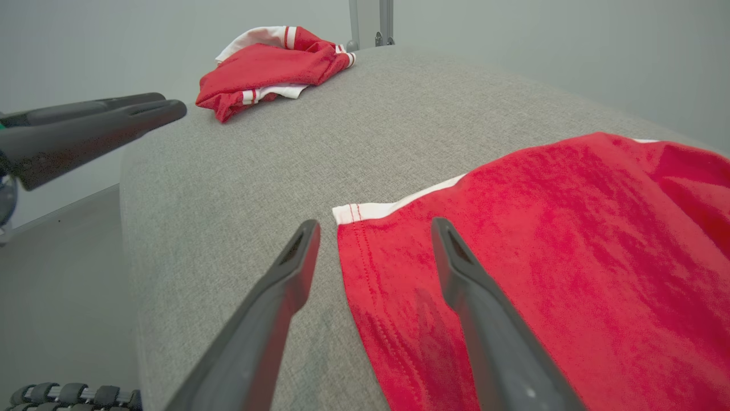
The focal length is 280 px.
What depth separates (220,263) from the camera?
0.625ft

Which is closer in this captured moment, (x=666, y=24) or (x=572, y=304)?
(x=572, y=304)

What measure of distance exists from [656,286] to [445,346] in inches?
4.05

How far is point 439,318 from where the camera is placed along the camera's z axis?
0.438 feet

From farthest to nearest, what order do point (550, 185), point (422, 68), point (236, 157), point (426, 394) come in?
point (422, 68) → point (236, 157) → point (550, 185) → point (426, 394)

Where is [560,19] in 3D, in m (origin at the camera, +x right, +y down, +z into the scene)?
(0.383, -0.361, 0.534)

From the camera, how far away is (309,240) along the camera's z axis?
0.095 meters

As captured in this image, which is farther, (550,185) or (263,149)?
(263,149)

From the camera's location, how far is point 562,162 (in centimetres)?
15.6

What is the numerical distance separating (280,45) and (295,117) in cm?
15.1

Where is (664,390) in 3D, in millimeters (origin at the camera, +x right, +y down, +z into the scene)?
(121, 75, 105)

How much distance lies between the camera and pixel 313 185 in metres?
0.224

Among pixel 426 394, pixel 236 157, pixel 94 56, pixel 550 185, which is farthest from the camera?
pixel 94 56

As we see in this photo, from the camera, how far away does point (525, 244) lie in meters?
0.147

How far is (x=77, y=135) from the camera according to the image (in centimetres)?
12.6

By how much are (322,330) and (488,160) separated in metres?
0.174

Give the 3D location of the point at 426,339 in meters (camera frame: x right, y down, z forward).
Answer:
(0.028, 0.061, 0.128)

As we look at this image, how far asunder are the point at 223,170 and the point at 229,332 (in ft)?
0.742

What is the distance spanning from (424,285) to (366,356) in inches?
1.75

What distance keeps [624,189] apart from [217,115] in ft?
1.160

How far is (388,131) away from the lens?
26.4cm

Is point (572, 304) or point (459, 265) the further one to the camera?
point (572, 304)

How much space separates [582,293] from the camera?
13.2 cm
